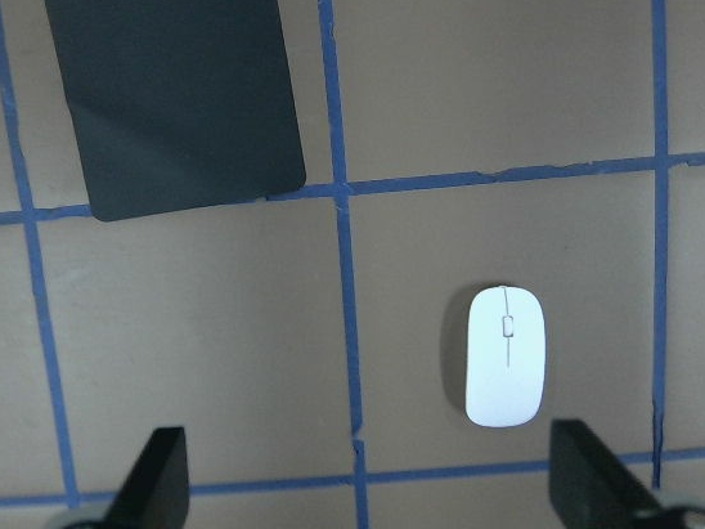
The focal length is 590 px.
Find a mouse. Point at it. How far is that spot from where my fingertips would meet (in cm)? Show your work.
Where the fingertips would meet: at (365, 439), depth ≈ 16.0 cm
Mouse: at (504, 330), depth ≈ 45.0 cm
Ahead = object depth − fingertip depth = 45.0 − 16.0 = 29.0 cm
Right of the fingertips ≈ 12.5 cm
Down from the fingertips ≈ 2.6 cm
Total distance = √(ahead² + right² + down²) = √(29.0² + 12.5² + 2.6²) = 31.7 cm
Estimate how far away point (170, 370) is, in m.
0.474
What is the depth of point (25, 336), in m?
0.470
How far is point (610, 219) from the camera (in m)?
0.451
